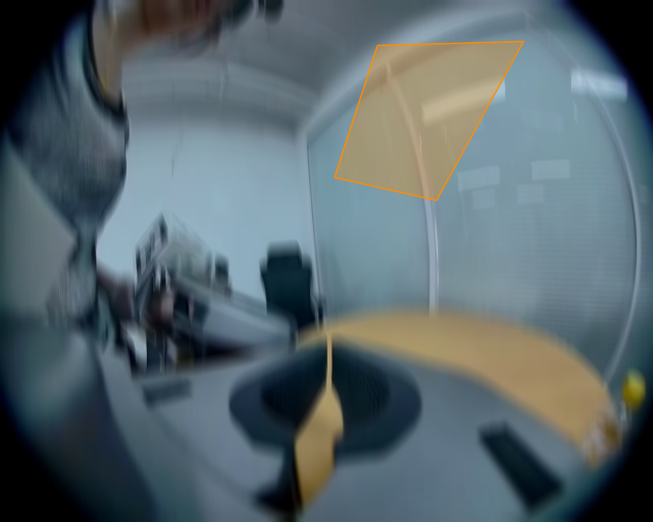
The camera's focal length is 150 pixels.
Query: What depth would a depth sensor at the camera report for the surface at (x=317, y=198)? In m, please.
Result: 1.42m
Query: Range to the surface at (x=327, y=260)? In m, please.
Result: 1.43m
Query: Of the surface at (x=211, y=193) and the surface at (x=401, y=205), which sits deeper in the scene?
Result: the surface at (x=211, y=193)
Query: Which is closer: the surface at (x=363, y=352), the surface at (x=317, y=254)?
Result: the surface at (x=363, y=352)
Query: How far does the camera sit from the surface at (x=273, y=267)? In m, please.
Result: 1.46m
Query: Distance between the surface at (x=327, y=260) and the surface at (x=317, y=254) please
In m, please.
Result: 0.15m
